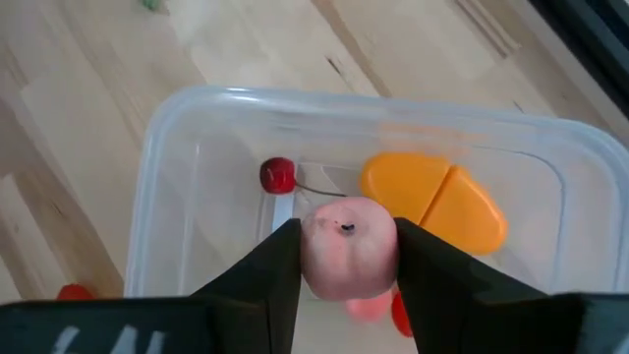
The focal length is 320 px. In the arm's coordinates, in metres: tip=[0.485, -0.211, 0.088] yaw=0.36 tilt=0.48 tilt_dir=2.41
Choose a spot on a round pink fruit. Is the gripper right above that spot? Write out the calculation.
Round pink fruit: pixel (350, 258)
Going straight down, the gripper lands at: (351, 232)
Error right in the image ~ 0.002 m
Error up in the image ~ -0.005 m
Image right, in the arm's axes = (cos(yaw), sin(yaw)) = (cos(0.36), sin(0.36)) = (0.936, 0.352)
Image up, in the arm's axes = (-sin(yaw), cos(yaw)) = (-0.352, 0.936)
Move = error right * image right + error up * image up = 0.002 * (0.936, 0.352) + (-0.005) * (-0.352, 0.936) = (0.004, -0.004) m
Target = tip + move = (0.485, -0.211) + (0.004, -0.004) = (0.489, -0.215) m
Length of the move = sqrt(0.004**2 + (-0.004)**2) = 0.006 m
Lined up (within 0.02 m)? 0.006 < 0.02, so yes
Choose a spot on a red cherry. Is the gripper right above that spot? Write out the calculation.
Red cherry: pixel (278, 176)
Going straight down, the gripper lands at: (351, 232)
Error right in the image ~ -0.054 m
Error up in the image ~ 0.024 m
Image right, in the arm's axes = (cos(yaw), sin(yaw)) = (cos(0.36), sin(0.36)) = (0.936, 0.352)
Image up, in the arm's axes = (-sin(yaw), cos(yaw)) = (-0.352, 0.936)
Move = error right * image right + error up * image up = -0.054 * (0.936, 0.352) + 0.024 * (-0.352, 0.936) = (-0.059, 0.003) m
Target = tip + move = (0.485, -0.211) + (-0.059, 0.003) = (0.426, -0.208) m
Length of the move = sqrt((-0.059)**2 + 0.003**2) = 0.059 m
Lined up (within 0.02 m)? 0.059 >= 0.02, so no
